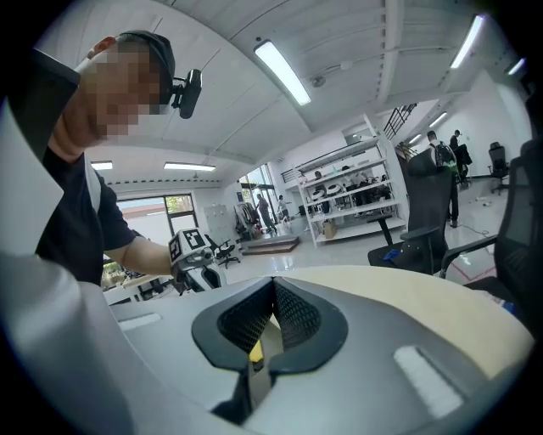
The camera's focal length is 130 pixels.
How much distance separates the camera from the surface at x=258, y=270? The surface at x=258, y=270 sits about 2.59 metres away.
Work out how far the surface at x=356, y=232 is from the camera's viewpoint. Maybe 2.38 metres.
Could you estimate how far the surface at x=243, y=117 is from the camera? Depth: 2.04 metres.
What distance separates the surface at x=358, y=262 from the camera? Somewhere near 1.69 metres.
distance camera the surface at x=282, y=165 I'd say 5.42 metres.
